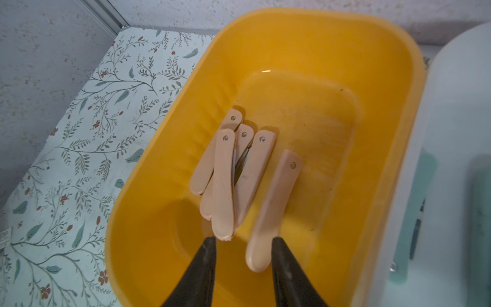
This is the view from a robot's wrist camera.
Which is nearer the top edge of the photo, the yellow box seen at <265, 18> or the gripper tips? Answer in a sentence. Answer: The yellow box seen at <265, 18> is nearer the top of the photo than the gripper tips.
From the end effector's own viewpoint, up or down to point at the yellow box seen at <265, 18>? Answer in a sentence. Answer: In the gripper's camera frame, the direction toward the yellow box seen at <265, 18> is up.
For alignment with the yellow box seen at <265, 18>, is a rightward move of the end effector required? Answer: Yes.
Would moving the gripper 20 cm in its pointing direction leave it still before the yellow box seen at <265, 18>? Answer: No.
